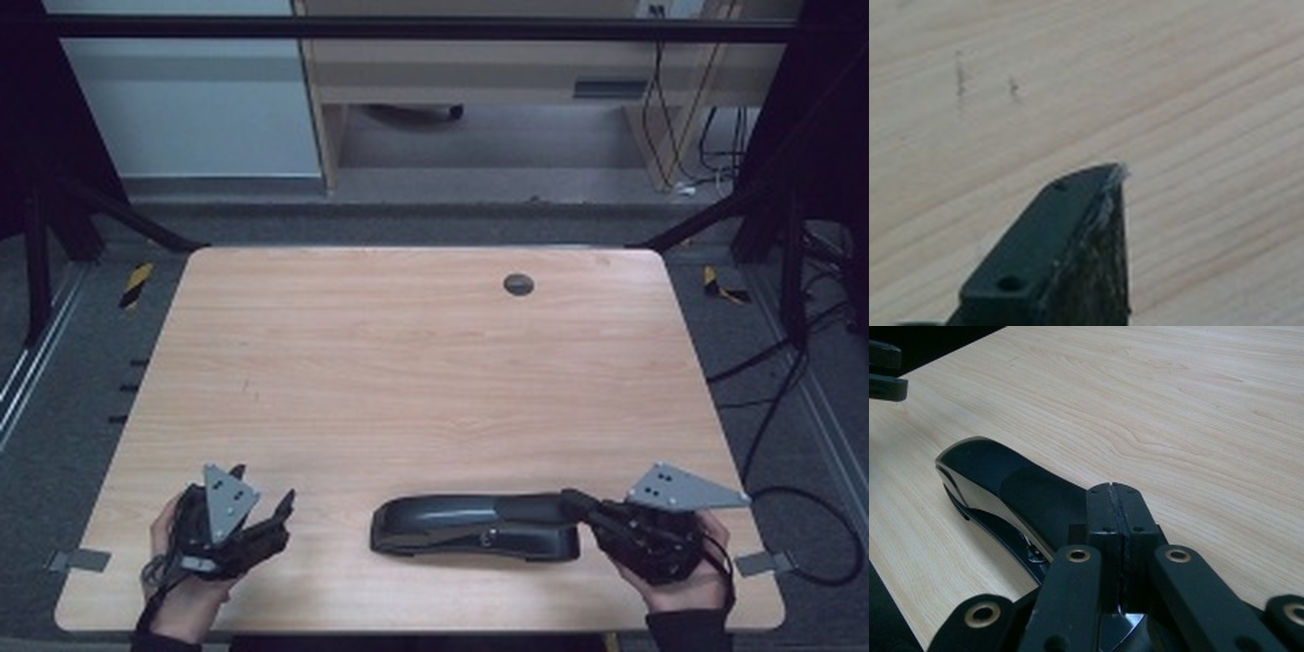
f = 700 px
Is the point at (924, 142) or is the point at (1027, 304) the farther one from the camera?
The point at (924, 142)
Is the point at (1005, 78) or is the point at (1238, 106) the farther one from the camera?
The point at (1005, 78)
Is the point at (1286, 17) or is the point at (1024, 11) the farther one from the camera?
The point at (1024, 11)
